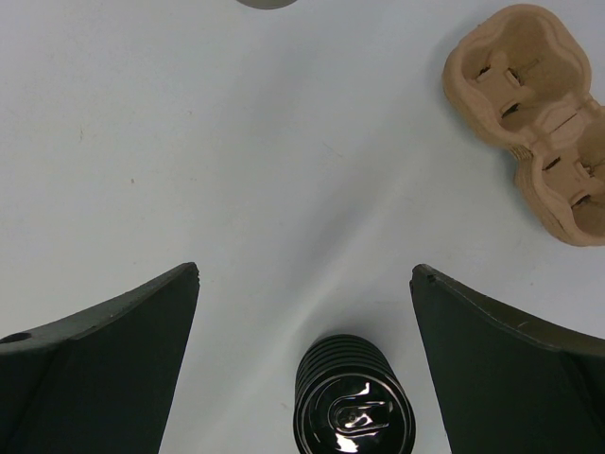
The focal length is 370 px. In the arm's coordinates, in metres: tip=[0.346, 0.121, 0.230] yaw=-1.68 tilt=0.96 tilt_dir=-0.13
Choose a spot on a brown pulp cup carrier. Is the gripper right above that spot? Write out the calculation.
Brown pulp cup carrier: pixel (517, 76)
Where the gripper would land: (301, 261)
Offset right in the picture ~ 0.203 m
Offset up in the picture ~ 0.172 m
Picture right, in the arm's axes = (cos(yaw), sin(yaw)) = (cos(-1.68), sin(-1.68)) = (-0.109, -0.994)
Picture up, in the arm's axes = (-sin(yaw), cos(yaw)) = (0.994, -0.109)
Move = offset right * picture right + offset up * picture up = 0.203 * (-0.109, -0.994) + 0.172 * (0.994, -0.109) = (0.149, -0.221) m
New position = tip + move = (0.346, 0.121) + (0.149, -0.221) = (0.495, -0.100) m
Distance to move = sqrt(0.149**2 + (-0.221)**2) = 0.267 m
Lined up (within 0.02 m)? 0.267 >= 0.02, so no
